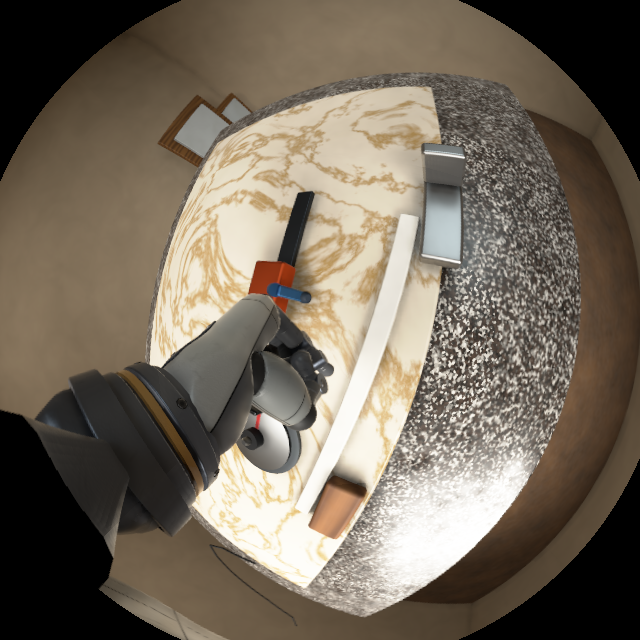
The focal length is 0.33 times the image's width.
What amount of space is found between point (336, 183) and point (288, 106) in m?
0.616

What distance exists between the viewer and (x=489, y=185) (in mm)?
237

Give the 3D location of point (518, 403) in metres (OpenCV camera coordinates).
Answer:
(0.306, 0.129, 0.201)

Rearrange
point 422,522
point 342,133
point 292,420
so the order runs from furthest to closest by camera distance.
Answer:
point 342,133
point 422,522
point 292,420

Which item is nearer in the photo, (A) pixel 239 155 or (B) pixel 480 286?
(B) pixel 480 286

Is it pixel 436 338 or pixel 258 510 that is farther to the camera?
pixel 258 510

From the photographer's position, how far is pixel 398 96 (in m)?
0.278

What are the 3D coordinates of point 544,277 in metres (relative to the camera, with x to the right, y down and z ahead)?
(0.362, -0.069, 0.193)

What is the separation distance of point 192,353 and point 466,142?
557mm

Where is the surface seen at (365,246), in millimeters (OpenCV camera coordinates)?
(68, -110, 295)

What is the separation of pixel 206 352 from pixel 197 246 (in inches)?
22.71

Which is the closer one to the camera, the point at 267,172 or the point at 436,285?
the point at 436,285

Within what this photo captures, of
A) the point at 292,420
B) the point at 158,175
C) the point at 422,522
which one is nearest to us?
the point at 292,420

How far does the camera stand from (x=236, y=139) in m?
0.534

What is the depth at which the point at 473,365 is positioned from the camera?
0.246 metres

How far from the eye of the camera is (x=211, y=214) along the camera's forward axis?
49.9 centimetres

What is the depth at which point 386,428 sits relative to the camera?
0.844ft

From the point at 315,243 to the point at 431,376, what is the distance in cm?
27.9

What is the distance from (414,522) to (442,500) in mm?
78

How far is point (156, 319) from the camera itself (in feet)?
1.990

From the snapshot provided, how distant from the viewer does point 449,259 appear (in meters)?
0.219

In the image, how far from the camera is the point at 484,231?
24.7 centimetres

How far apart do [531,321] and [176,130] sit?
2525mm
